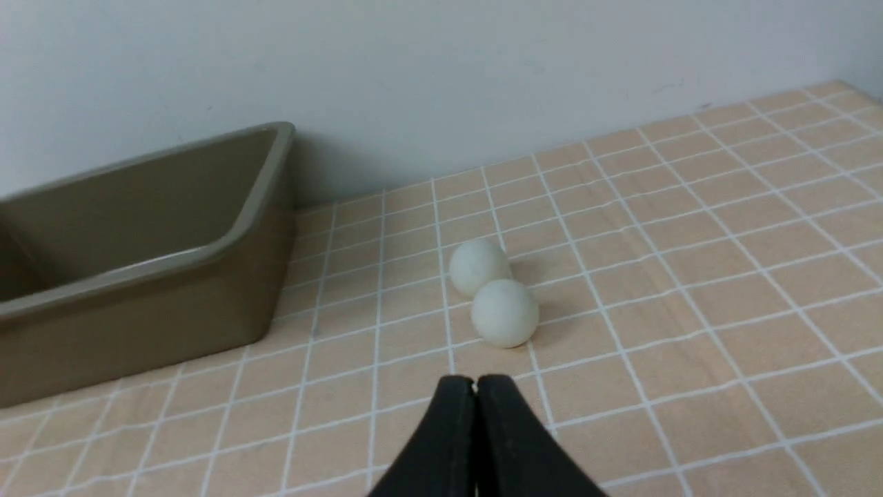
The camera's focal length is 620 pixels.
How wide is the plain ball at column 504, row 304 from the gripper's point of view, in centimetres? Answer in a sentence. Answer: I'd estimate 3.9 centimeters.
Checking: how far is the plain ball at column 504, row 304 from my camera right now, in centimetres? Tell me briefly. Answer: Depth: 35.3 centimeters.
